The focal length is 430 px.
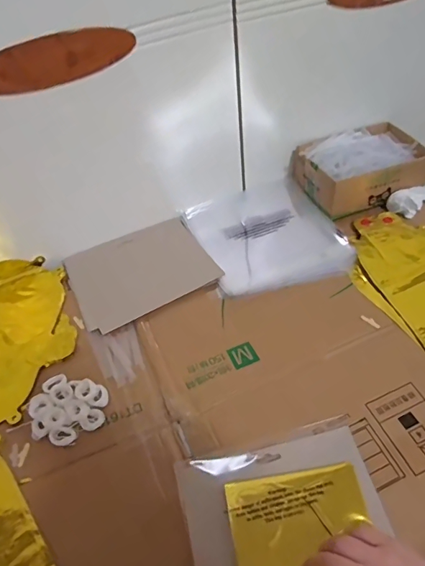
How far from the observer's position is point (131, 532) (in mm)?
421

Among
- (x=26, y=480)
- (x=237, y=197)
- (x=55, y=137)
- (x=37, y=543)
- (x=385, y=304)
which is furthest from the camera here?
(x=237, y=197)

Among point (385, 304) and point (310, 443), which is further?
point (385, 304)

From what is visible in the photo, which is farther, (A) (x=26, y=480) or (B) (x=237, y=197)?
(B) (x=237, y=197)

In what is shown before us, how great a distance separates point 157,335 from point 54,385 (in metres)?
0.140

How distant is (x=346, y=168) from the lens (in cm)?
68.0

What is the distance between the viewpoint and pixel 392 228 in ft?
2.196

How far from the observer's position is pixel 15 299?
65.3 centimetres

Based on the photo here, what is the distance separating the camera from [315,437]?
46.3 cm

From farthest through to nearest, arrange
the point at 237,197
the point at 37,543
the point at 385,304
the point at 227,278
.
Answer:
the point at 227,278 > the point at 237,197 > the point at 385,304 > the point at 37,543

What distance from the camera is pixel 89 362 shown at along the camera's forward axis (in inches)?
21.87

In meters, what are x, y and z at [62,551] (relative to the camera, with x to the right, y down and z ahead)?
(-0.149, 0.266, 0.412)

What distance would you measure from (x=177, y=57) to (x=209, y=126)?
0.340 ft

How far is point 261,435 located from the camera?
0.473 m

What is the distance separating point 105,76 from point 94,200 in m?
0.179

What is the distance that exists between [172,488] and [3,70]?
0.500 m

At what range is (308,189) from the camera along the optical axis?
735mm

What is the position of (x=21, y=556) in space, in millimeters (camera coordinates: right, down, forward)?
(-188, 269, 410)

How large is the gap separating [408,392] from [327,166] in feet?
1.260

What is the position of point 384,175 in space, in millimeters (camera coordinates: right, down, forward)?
(267, -166, 669)

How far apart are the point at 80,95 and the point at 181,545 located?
587mm

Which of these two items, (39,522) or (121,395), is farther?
(121,395)

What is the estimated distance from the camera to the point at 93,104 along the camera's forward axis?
0.641m
